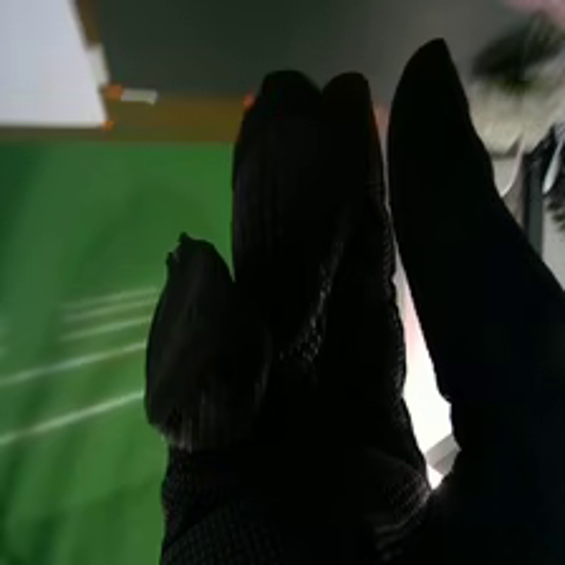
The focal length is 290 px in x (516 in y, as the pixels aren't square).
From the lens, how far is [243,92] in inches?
9.58

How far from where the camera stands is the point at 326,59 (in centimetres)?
21.5

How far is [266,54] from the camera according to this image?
19.8 centimetres
